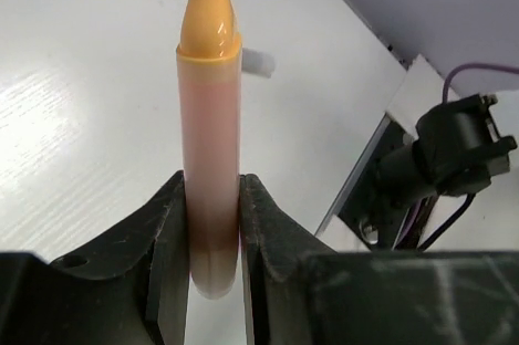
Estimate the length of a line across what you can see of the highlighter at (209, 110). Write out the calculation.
Physical span ~ 1.4 cm
Opposite edges: (180, 110), (239, 110)
Span in pixels = 239 - 180 = 59 px
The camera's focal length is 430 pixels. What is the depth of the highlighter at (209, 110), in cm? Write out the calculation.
Depth = focal length * physical span / span in pixels = 430 * 1.4 / 59 = 10.2 cm
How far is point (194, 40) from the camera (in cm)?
9.3
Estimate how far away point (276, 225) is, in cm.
9.5
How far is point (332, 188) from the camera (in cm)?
46.9
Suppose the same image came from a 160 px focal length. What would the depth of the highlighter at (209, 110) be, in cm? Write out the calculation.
Depth = focal length * physical span / span in pixels = 160 * 1.4 / 59 = 3.8 cm
